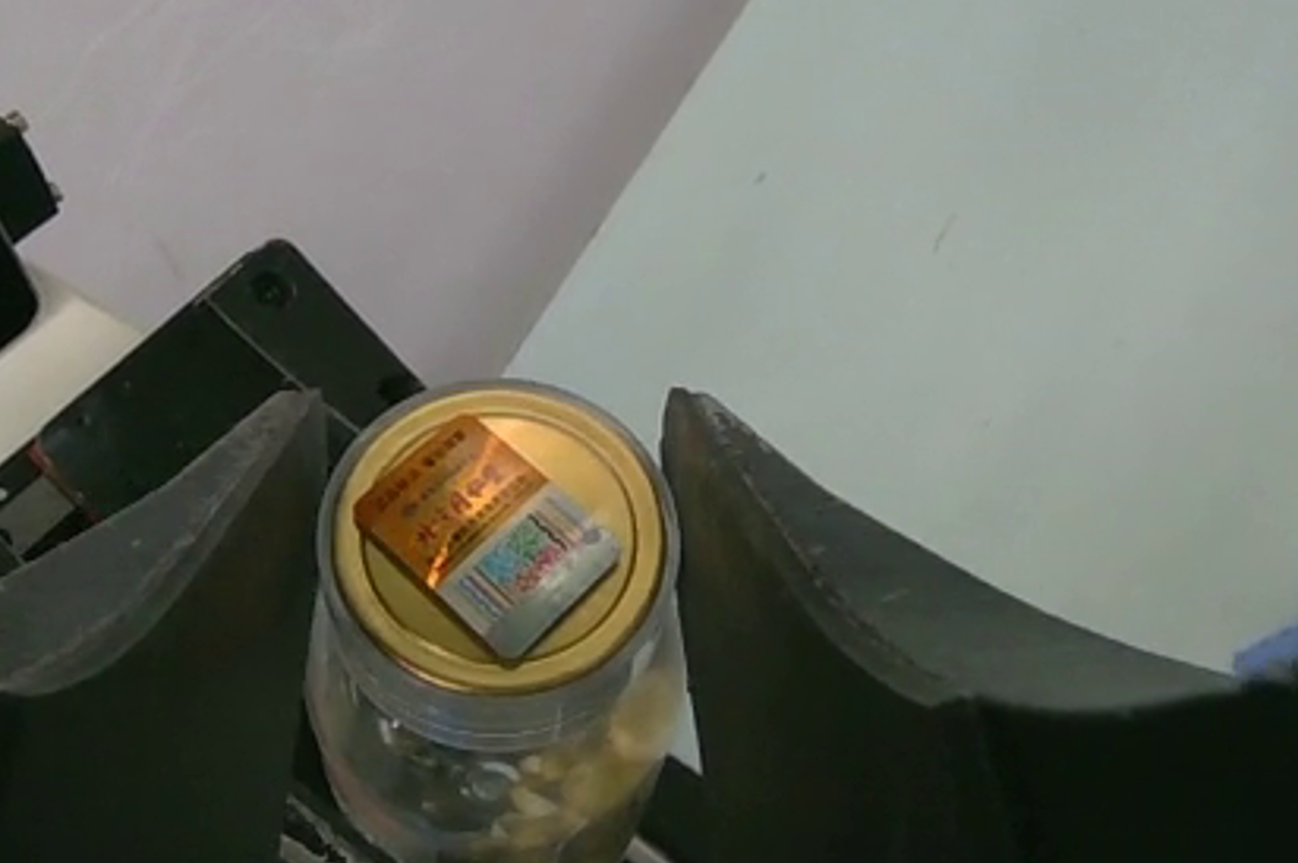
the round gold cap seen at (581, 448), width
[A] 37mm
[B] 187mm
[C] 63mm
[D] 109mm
A

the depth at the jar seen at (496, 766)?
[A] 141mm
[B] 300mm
A

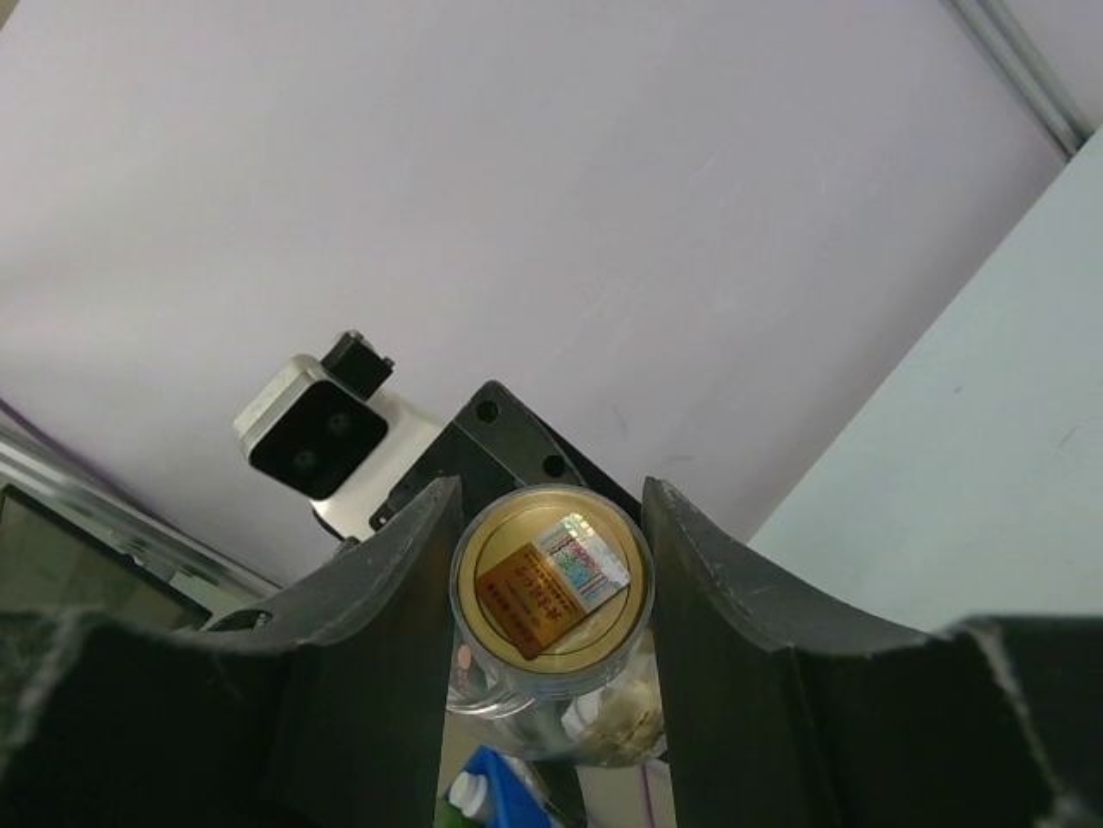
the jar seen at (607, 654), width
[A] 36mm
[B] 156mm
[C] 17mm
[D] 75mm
A

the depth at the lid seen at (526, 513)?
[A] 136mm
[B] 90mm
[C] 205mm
A

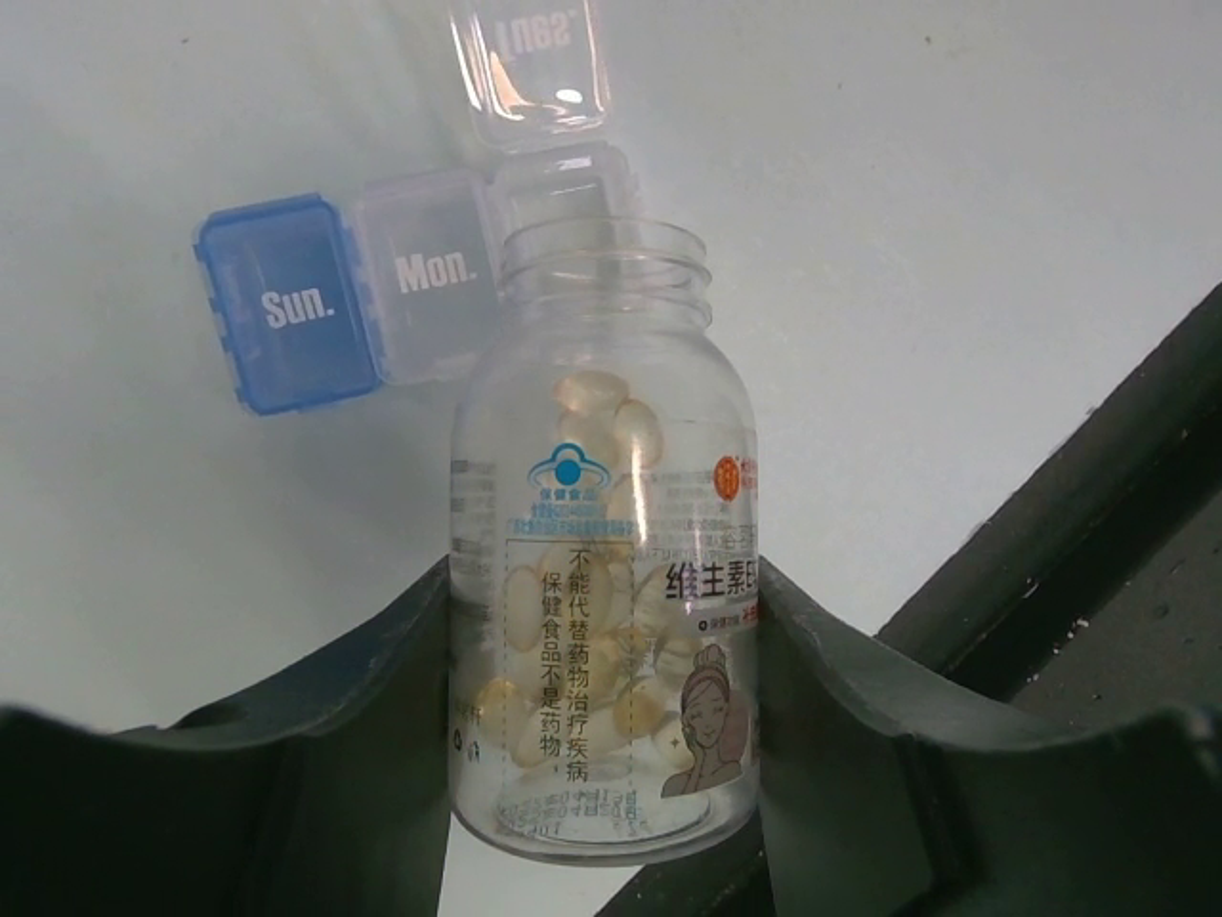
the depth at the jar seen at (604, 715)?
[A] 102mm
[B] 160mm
A

